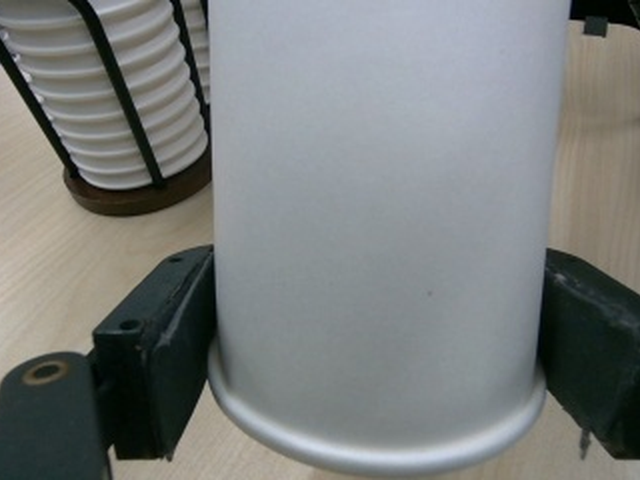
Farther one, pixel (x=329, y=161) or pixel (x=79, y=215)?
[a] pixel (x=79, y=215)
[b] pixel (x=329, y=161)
a
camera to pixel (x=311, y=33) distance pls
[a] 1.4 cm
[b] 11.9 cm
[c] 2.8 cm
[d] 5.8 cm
d
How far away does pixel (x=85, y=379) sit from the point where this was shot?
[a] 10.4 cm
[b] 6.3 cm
b
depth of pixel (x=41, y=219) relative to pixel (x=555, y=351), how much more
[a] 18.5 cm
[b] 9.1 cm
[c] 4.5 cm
a
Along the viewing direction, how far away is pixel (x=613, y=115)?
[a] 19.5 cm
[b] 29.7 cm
b
